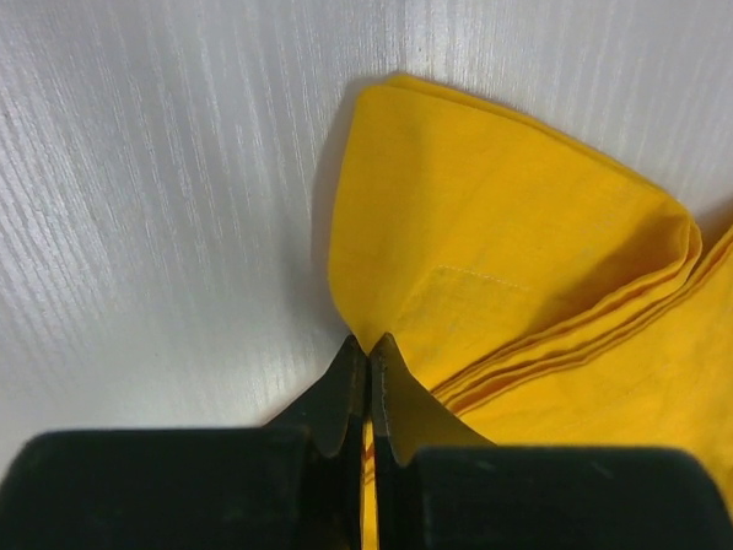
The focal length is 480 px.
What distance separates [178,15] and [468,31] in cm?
5.8

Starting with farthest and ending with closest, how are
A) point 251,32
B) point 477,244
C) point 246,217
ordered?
1. point 477,244
2. point 246,217
3. point 251,32

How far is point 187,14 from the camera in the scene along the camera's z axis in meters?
0.087

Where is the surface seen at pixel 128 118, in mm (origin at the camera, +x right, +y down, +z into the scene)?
(-47, -31, 94)

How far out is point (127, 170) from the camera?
99mm

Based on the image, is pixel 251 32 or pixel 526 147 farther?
pixel 526 147

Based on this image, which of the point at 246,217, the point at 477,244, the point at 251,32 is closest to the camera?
the point at 251,32

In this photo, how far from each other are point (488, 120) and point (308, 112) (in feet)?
0.139

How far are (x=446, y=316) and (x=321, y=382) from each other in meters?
0.054

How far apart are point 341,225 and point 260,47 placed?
44 millimetres

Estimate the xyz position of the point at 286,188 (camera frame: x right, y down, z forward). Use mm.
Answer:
(-18, -20, 110)

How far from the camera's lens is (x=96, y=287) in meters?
0.112

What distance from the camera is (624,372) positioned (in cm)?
17.8

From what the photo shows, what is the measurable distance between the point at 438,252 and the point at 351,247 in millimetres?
24

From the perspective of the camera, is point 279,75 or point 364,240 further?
point 364,240

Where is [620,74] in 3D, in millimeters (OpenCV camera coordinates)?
(61, -48, 116)

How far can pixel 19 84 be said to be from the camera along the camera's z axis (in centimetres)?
8.7

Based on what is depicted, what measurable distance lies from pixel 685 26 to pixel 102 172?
0.136 meters

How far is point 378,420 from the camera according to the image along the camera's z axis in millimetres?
82

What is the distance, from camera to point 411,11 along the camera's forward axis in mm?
97

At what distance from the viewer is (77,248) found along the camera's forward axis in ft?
0.346

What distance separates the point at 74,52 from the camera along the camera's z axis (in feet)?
0.282

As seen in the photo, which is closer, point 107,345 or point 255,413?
point 107,345
